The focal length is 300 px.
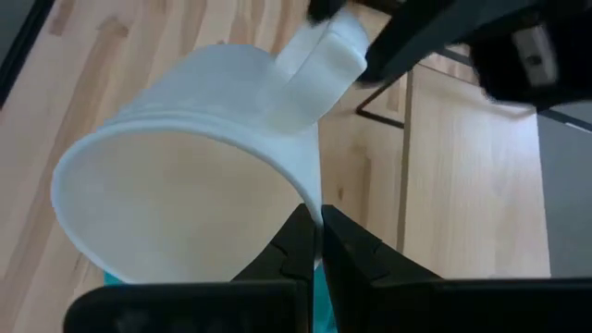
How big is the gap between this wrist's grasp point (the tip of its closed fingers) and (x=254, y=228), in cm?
4.2

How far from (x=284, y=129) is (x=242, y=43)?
0.426m

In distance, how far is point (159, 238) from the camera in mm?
129

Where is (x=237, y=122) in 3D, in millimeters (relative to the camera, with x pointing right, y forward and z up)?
(-16, 86, 13)

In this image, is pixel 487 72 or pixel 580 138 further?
pixel 580 138

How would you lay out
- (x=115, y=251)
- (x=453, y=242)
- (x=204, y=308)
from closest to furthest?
(x=204, y=308) → (x=115, y=251) → (x=453, y=242)

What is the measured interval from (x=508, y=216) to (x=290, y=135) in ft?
1.160

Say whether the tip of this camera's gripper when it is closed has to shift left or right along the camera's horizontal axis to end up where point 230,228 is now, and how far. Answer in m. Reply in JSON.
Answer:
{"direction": "left", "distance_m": 0.040}

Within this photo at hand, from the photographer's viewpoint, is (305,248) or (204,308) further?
(305,248)

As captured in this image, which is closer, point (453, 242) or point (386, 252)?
point (386, 252)

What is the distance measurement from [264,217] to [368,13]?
0.548 metres

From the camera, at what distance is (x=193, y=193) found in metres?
0.139

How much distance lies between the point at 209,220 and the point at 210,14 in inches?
17.02

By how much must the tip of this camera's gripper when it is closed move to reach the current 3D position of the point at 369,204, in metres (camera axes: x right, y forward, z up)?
(0.105, 0.358, -0.039)

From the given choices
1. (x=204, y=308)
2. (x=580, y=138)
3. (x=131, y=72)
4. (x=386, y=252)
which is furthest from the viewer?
(x=580, y=138)

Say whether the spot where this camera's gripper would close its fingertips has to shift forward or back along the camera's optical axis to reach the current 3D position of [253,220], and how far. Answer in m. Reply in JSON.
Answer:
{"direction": "forward", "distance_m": 0.030}

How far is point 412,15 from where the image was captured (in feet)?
0.286

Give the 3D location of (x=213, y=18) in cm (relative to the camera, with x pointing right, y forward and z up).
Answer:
(-12.7, 46.8, 23.2)

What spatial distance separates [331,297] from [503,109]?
41.9 cm

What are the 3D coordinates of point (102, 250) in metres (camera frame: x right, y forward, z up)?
(-0.073, 0.113, -0.031)

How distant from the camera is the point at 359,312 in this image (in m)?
0.069

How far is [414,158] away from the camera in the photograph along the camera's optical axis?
0.331 m

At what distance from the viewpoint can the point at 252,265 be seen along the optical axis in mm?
63

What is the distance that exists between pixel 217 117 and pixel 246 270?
0.145ft

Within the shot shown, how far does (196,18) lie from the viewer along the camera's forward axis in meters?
0.461

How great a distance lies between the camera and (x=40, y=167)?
35.4cm

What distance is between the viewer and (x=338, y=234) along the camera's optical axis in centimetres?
8.3
